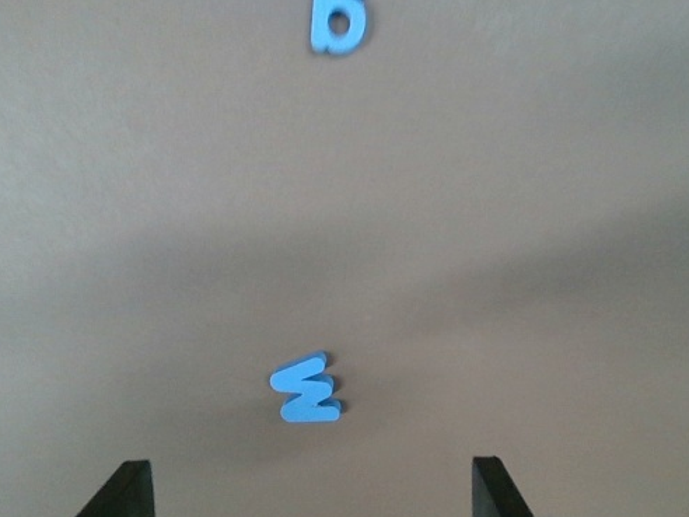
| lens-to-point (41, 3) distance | 25 cm |
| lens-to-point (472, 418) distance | 29 cm |
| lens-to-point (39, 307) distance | 29 cm |
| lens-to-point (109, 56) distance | 25 cm |
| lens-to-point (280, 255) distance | 27 cm |
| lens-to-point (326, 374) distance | 29 cm |
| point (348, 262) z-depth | 27 cm |
